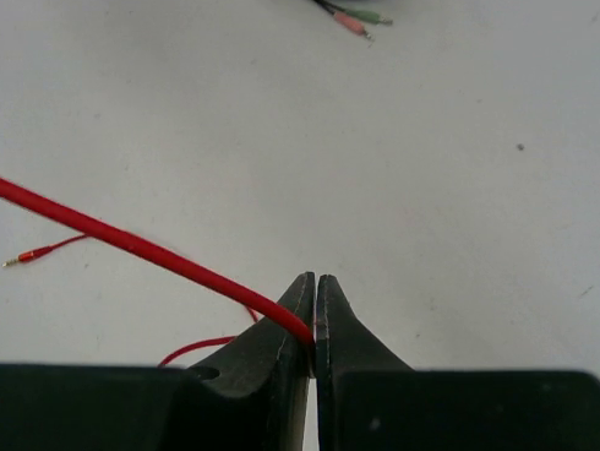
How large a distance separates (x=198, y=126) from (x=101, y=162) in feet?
0.296

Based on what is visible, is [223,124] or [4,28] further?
[4,28]

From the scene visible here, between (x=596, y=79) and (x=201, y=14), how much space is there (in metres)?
0.377

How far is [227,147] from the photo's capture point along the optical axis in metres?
0.422

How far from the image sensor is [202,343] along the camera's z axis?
35.9 centimetres

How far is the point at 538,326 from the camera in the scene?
33.2 centimetres

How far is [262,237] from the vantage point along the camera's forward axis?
386 millimetres

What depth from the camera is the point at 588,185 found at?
36.8 centimetres

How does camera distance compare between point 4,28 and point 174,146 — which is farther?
point 4,28

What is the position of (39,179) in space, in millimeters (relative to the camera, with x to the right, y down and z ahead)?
(-225, -40, 433)

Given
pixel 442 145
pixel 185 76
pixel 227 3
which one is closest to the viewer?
pixel 442 145

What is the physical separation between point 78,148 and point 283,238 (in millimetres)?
207

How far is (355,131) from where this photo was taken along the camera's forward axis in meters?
0.412

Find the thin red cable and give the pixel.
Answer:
(104, 233)

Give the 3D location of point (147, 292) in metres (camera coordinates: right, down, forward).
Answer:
(-0.118, 0.052, 0.380)

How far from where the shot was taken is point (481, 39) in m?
0.434

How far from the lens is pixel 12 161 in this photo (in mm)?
444

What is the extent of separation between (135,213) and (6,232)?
11.0 cm
